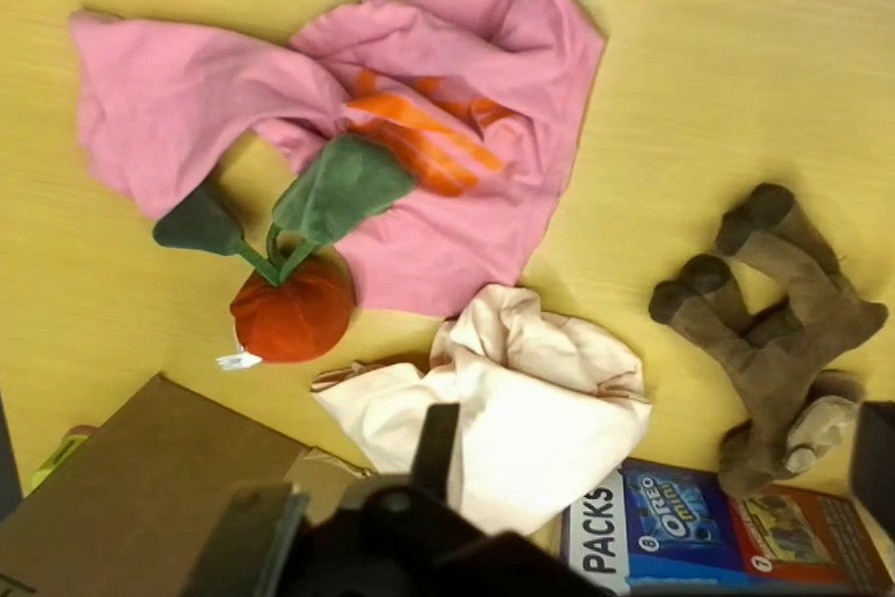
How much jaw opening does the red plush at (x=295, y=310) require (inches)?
2.3 inches
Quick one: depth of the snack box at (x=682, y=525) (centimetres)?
53.2 centimetres
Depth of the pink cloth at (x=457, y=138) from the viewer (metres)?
0.459 metres
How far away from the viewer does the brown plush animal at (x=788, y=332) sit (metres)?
0.477 metres
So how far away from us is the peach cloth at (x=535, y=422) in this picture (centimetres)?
50.8 centimetres
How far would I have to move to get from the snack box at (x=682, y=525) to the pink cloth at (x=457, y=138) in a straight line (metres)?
0.317 metres
